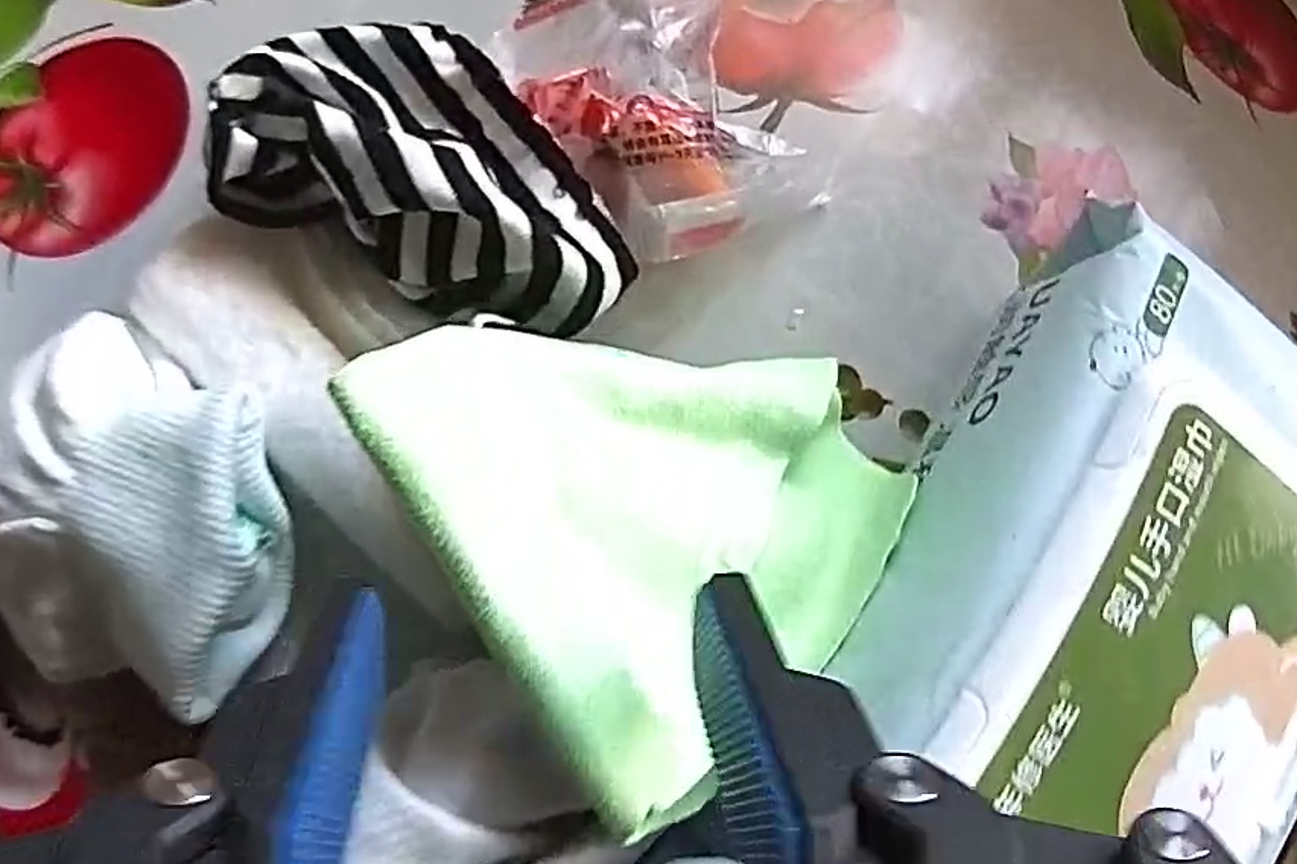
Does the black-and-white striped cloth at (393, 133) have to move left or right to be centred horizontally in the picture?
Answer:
right
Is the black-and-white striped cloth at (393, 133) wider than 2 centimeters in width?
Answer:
yes
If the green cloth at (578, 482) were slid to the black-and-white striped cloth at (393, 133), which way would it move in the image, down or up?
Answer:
up
